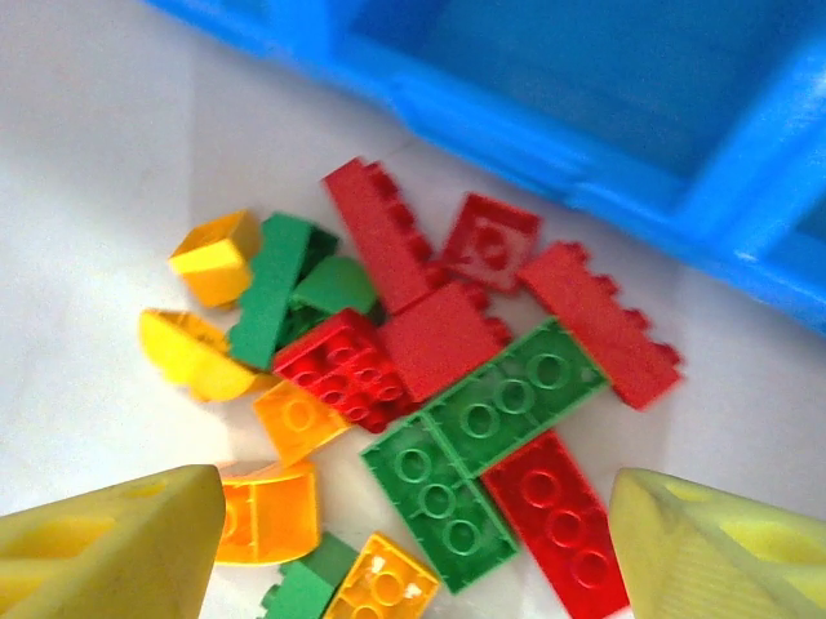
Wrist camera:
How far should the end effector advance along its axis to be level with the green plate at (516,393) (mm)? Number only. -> 89
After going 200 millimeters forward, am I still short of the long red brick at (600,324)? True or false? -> false
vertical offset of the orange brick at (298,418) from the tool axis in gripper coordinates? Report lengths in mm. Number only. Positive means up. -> -64
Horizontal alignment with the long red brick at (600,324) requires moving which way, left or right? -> right
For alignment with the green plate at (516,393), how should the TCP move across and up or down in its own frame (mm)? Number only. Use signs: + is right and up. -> (38, -43)
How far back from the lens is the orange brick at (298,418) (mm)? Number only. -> 212
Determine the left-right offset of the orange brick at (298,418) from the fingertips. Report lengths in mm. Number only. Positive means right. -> -49
